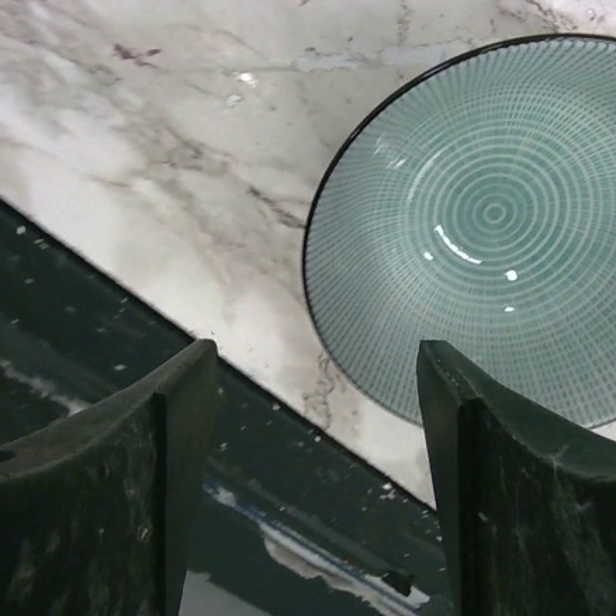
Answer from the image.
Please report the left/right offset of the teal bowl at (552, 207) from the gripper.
Right 2.8 in.

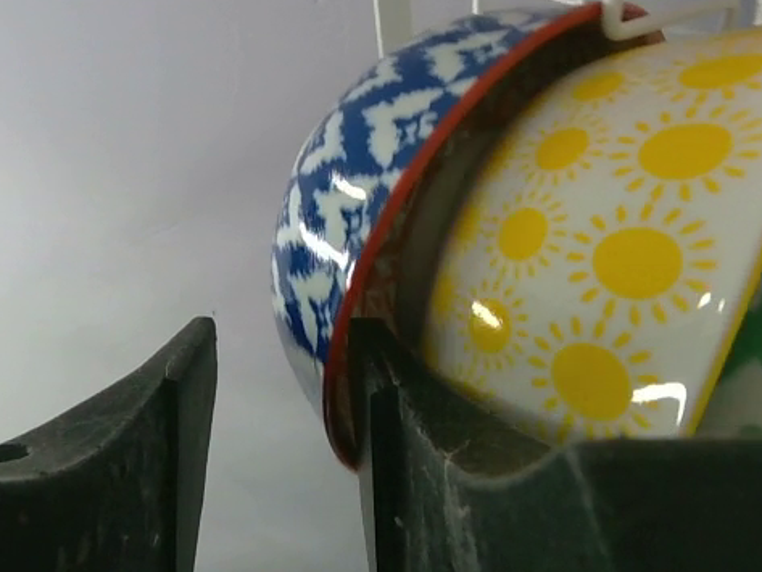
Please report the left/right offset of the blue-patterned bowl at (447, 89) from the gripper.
Right 1.2 in.

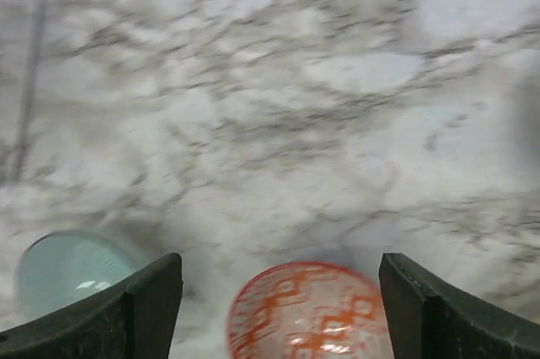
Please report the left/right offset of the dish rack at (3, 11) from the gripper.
Left 8.3 in.

